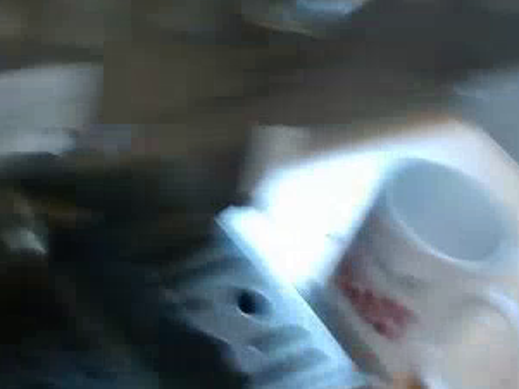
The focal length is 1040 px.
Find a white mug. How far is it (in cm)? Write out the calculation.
Pixel: (426, 257)
Edge pixels: (398, 372), (493, 198)
Apparent size = √((493 − 398)² + (372 − 198)²) = 198 px
Actual size ≈ 10.5 cm
Distance = focal length × actual size ÷ apparent size = 1040 × 10.5 ÷ 198 = 55.2 cm
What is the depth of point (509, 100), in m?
1.480
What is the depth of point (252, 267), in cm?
51.5
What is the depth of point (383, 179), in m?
0.538
